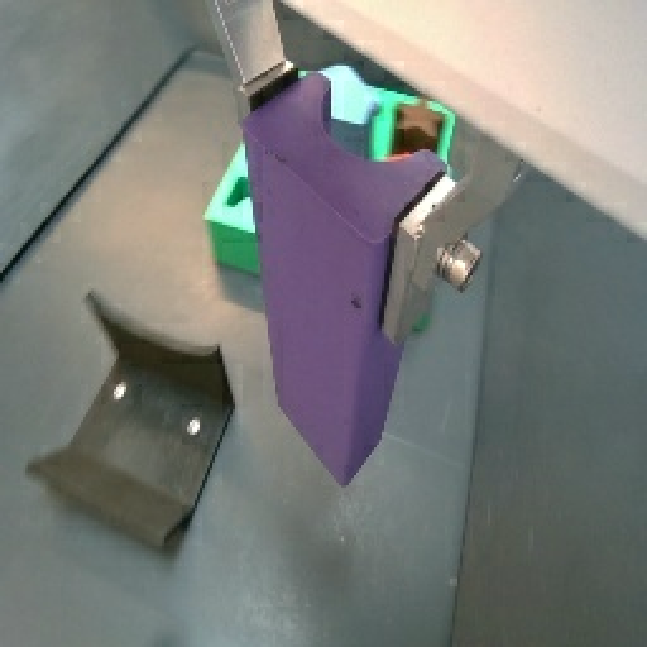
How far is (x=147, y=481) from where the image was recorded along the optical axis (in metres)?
0.320

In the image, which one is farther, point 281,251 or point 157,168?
point 157,168

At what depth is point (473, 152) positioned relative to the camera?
0.295 feet

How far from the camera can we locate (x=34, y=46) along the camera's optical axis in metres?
0.478

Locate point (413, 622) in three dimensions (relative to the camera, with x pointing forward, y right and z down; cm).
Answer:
(28.3, 7.0, 16.3)

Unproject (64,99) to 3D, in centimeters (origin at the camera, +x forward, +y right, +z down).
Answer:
(49.0, -31.6, -21.1)

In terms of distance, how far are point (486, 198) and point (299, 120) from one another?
64 millimetres

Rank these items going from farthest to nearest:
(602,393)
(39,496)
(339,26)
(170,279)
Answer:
1. (170,279)
2. (39,496)
3. (602,393)
4. (339,26)

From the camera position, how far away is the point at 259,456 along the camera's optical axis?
1.108 ft

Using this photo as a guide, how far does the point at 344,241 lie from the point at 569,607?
233 mm

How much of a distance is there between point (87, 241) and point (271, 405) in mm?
270

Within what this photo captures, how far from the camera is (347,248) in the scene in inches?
4.46

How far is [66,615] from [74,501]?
64 mm

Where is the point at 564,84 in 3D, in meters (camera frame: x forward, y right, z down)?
(0.061, 0.039, -0.028)

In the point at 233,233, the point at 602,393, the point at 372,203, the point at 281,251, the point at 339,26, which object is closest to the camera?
the point at 339,26

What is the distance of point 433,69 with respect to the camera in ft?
0.248

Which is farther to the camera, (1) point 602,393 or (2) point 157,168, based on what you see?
(2) point 157,168

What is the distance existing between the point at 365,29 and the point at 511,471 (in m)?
0.287

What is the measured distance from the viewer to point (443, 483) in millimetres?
328

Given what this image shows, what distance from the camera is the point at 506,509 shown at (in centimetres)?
28.7

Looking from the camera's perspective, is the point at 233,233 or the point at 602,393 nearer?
the point at 602,393

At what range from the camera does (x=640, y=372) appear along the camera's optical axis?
0.861ft

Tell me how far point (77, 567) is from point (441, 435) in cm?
30.3
